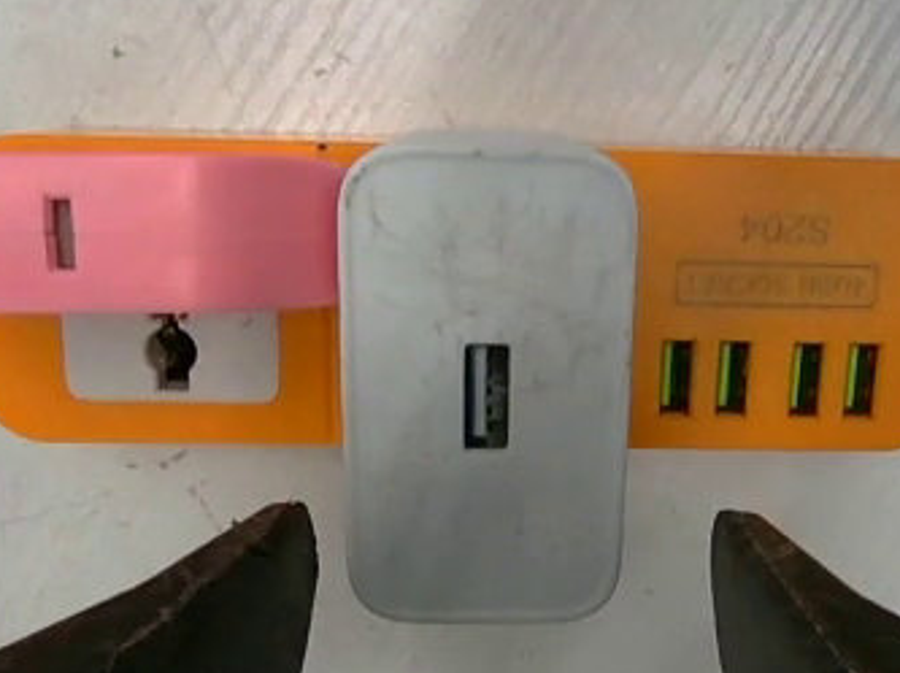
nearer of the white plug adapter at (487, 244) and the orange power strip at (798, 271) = The white plug adapter.
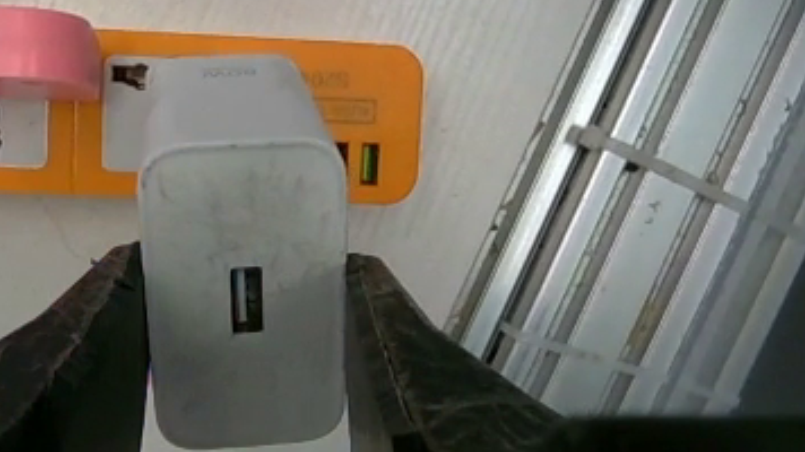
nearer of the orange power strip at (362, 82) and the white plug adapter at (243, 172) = The white plug adapter.
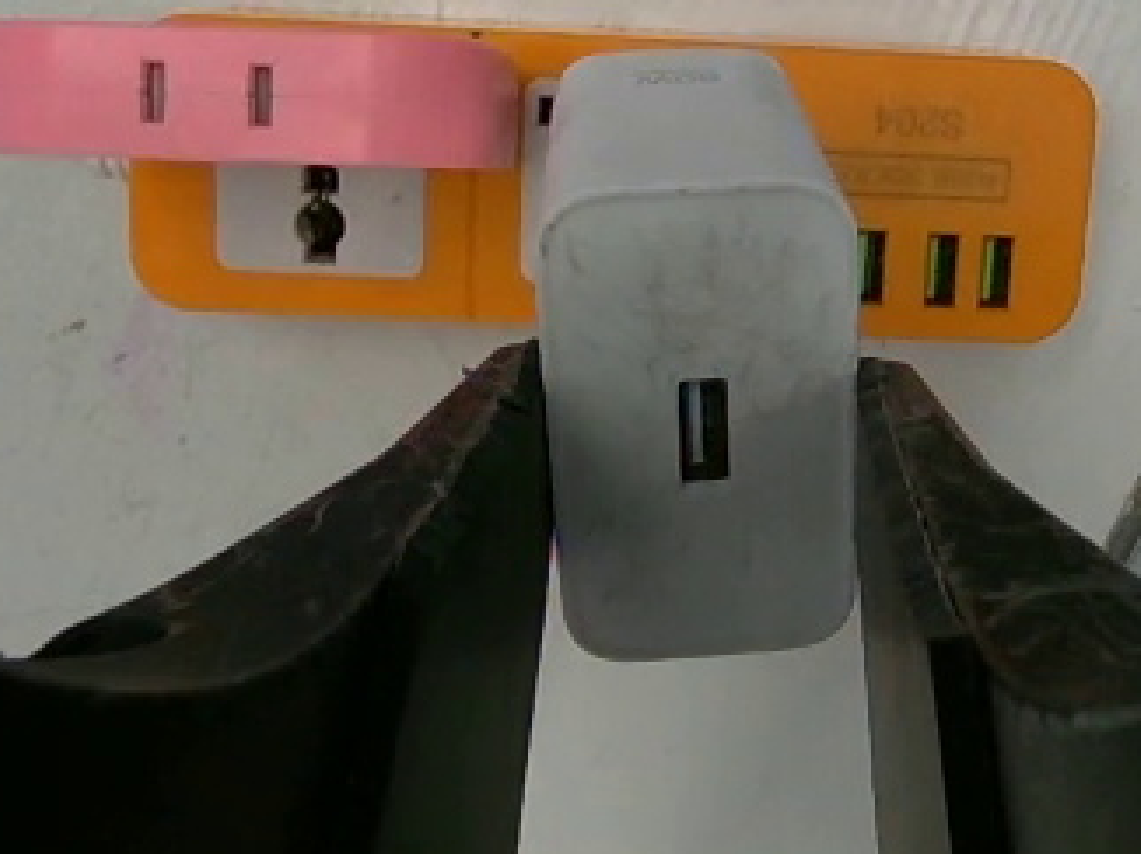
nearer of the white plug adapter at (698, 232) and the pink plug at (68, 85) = The white plug adapter.
